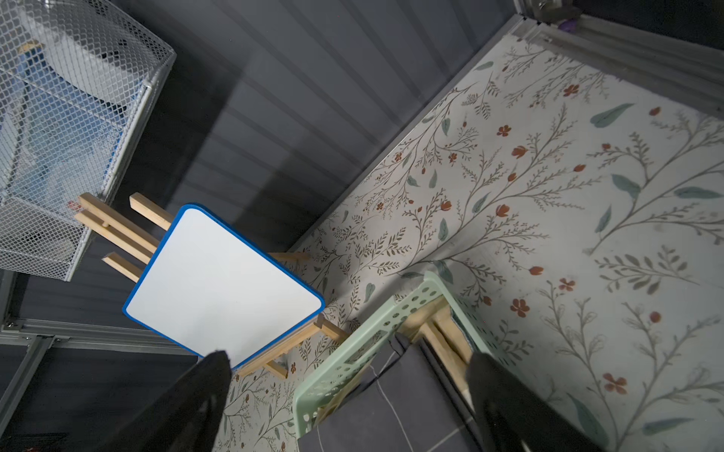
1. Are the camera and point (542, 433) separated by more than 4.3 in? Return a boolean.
false
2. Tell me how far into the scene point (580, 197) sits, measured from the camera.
10.3 in
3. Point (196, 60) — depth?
14.5 in
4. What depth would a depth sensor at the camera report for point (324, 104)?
17.3 in
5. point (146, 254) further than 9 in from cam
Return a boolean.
true
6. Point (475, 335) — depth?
8.5 in
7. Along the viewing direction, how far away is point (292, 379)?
18.7 in
